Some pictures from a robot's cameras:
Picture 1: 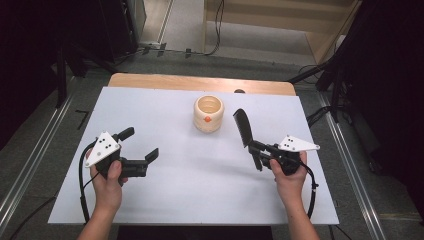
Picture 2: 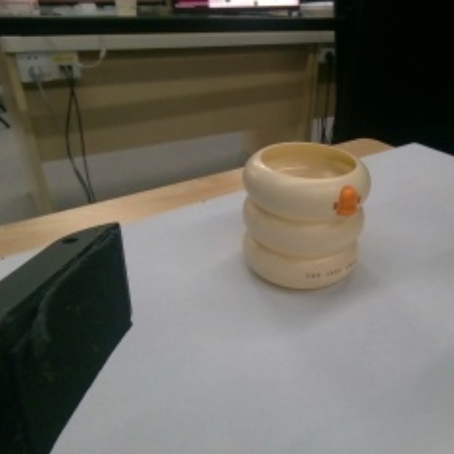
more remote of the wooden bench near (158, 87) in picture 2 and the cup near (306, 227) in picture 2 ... the wooden bench
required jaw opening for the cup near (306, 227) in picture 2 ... 9.9 centimeters
